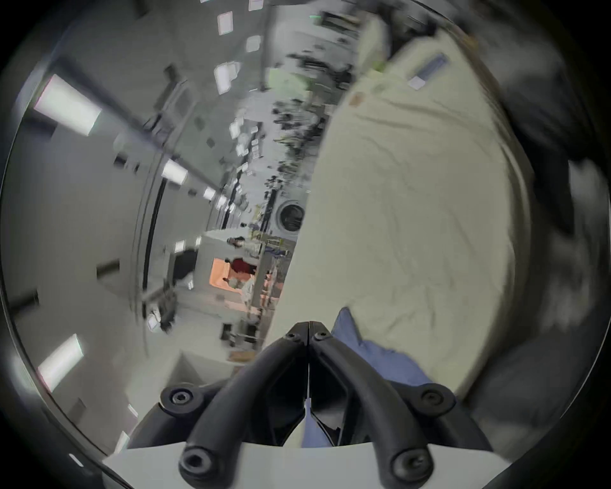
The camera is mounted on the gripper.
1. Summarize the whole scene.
A tilted fisheye view shows a black gripper over a large surface with a pale cream covering, with some blue fabric near the gripper's tips. Behind it is a big, cluttered indoor space with ceiling lights and people in the distance.
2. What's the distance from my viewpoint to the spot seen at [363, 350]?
32.2 centimetres
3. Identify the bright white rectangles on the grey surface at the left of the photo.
They are lights on the ceiling.
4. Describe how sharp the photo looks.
Blurry, especially toward the edges.
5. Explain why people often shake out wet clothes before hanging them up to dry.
Shaking them out loosens creases, so the clothes dry with fewer wrinkles.
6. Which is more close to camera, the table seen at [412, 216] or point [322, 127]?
the table seen at [412, 216]
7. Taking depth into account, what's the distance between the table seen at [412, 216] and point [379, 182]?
18.1 centimetres
